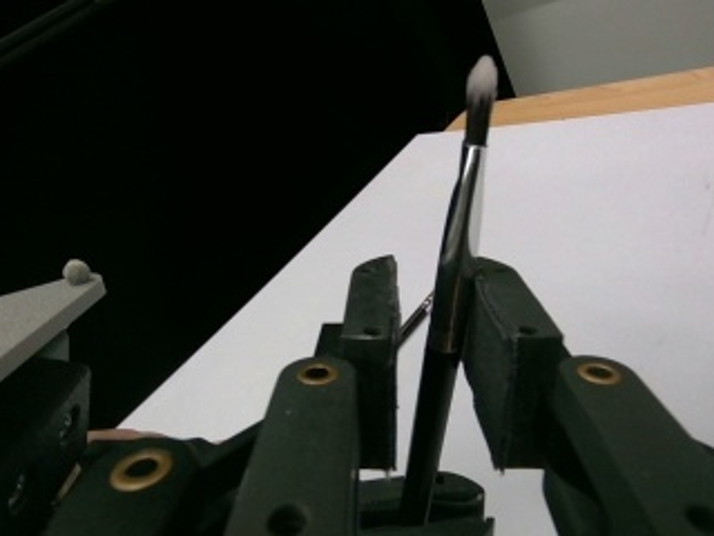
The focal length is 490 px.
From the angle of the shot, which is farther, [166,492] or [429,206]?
[429,206]

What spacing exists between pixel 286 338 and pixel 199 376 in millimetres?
95

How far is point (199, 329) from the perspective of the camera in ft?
4.182

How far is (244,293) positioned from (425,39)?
0.927 meters

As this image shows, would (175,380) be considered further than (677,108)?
Yes

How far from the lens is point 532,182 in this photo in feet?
1.282

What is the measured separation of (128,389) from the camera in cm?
119.5

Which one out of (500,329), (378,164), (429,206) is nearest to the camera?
(500,329)

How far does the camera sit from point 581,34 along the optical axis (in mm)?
1393

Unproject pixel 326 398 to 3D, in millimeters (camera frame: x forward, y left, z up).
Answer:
(66, 4, -18)

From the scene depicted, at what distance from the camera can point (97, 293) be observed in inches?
4.88

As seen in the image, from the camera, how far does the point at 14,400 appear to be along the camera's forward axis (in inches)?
4.22

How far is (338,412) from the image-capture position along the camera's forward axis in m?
0.063

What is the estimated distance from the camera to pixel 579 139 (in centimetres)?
39.8

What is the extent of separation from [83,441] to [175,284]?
3.818 feet

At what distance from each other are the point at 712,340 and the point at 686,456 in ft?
0.675

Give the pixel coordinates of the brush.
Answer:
(458, 235)

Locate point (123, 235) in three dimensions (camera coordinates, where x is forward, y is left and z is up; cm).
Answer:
(115.2, 53.6, 7.5)
